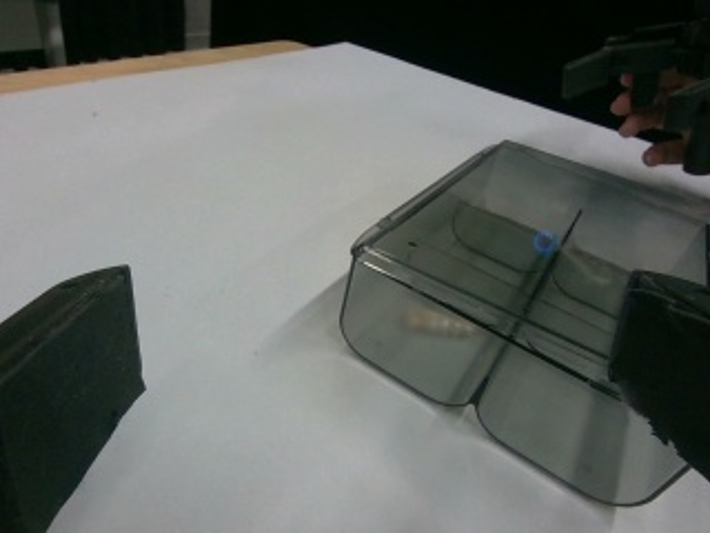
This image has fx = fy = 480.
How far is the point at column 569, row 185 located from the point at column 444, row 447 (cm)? 19.7 cm
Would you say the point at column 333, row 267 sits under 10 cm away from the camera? No
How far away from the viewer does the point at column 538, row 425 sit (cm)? 16.7 cm
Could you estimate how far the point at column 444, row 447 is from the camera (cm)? 17.5 cm
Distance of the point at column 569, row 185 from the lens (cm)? 30.2 cm
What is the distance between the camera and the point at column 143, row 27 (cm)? 212.0 cm
